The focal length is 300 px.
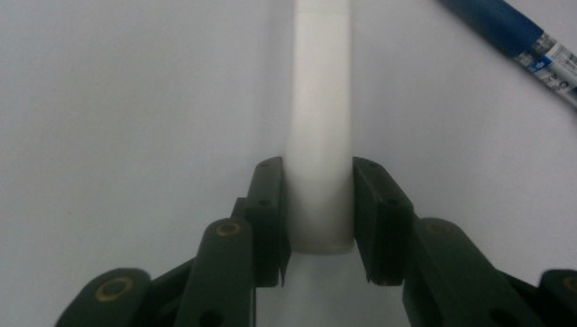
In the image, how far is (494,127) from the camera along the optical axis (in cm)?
11.6

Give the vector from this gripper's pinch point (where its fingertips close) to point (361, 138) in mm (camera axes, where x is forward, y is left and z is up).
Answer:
(2, -19, 17)

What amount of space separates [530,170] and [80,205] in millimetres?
175

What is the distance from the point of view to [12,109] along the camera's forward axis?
0.11 meters

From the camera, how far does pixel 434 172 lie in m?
0.12

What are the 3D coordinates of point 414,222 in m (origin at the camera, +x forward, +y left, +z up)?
(0.070, -0.030, -0.014)

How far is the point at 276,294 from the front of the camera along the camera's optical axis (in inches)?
4.40

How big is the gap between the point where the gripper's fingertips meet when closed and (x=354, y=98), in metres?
0.04

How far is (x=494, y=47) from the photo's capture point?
11.8 centimetres

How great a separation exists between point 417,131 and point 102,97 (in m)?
0.12

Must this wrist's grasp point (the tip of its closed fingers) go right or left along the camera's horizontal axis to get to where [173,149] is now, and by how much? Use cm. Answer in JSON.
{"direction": "left", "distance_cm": 5.4}

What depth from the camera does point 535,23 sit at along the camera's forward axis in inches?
4.28

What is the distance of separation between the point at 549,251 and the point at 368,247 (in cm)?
8.9

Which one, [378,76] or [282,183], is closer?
[282,183]

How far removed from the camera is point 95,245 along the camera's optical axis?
0.11m

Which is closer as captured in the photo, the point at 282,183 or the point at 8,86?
the point at 282,183

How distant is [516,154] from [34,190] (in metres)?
0.19

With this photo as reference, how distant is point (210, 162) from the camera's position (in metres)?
0.11

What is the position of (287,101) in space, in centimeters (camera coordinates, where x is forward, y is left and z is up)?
(11.6, 0.0, 2.4)

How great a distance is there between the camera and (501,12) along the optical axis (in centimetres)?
10.9

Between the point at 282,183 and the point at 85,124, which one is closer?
the point at 282,183

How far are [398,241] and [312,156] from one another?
1.18 inches

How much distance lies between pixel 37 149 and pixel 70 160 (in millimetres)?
13

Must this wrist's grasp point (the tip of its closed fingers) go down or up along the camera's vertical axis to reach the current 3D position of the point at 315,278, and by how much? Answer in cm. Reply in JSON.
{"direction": "down", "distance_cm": 3.6}

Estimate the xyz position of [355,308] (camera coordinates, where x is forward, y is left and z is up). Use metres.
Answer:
(0.112, -0.025, -0.055)
